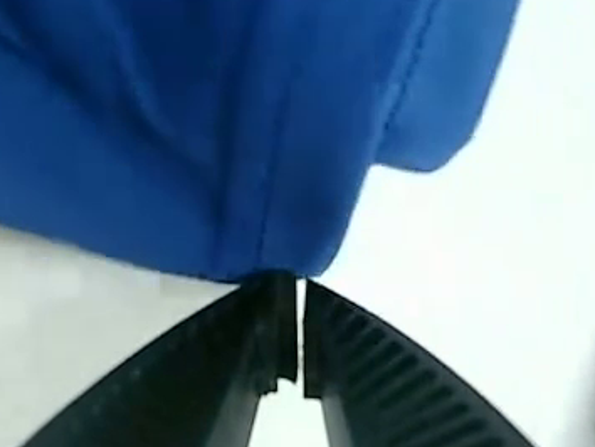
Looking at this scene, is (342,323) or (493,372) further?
(493,372)

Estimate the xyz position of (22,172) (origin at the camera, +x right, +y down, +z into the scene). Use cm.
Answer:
(-4.3, -0.8, 12.3)

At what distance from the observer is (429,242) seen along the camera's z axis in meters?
0.134

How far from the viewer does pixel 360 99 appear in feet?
0.405

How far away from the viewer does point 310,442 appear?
14.0cm

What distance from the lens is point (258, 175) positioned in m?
0.127

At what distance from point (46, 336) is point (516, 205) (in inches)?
3.31

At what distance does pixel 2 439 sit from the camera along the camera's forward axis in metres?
0.133

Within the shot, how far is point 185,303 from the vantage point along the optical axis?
131 millimetres

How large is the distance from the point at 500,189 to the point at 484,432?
0.054 metres

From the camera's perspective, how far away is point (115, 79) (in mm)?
121

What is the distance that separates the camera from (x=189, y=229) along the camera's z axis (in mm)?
128

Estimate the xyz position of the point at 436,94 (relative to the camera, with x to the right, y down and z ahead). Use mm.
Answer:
(23, -22, 126)

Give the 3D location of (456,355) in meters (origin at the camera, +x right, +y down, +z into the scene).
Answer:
(0.029, 0.024, 0.140)

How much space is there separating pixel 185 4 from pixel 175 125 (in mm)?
19

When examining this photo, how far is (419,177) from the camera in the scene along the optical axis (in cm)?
13.1

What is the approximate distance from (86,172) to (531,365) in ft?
0.287

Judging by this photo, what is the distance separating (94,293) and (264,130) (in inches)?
1.54

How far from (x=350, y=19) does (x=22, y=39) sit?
0.051 metres
